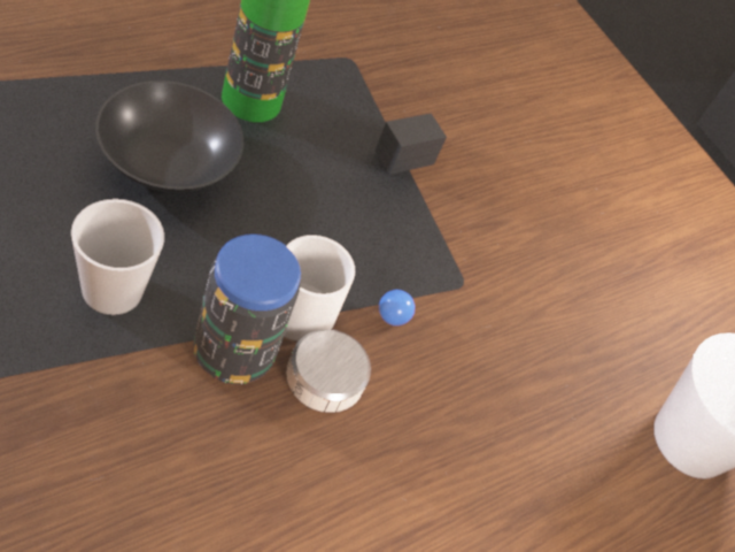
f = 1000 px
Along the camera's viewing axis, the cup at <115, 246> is 105.5 cm out.
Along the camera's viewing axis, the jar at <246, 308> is 92.8 cm out.
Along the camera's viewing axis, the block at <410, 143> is 123.4 cm out.
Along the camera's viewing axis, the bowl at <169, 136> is 120.3 cm out.
